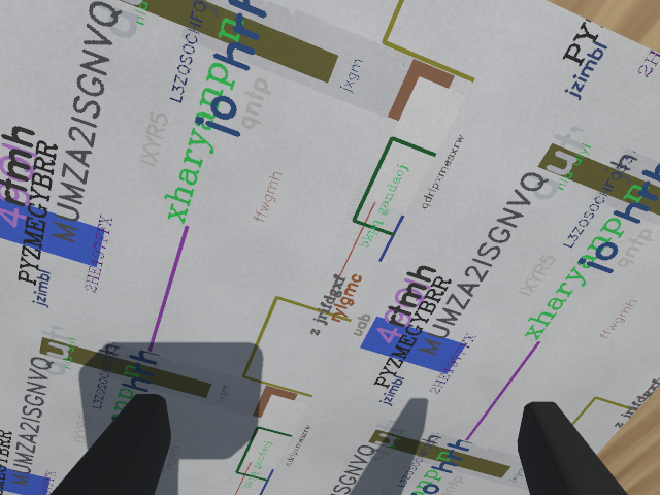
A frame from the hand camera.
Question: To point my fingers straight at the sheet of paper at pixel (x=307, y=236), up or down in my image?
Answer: Shift up.

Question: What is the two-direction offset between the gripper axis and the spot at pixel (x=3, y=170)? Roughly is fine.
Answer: Shift it 79 mm to the left and 36 mm up.

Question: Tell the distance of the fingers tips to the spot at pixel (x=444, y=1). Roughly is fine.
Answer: My estimate: 85 mm.

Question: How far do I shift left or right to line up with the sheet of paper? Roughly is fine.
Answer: Roughly 10 mm to the left for the sheet of paper.

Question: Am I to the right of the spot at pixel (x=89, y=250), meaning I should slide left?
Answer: yes

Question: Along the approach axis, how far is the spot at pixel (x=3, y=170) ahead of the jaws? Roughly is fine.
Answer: Close to 41 mm.

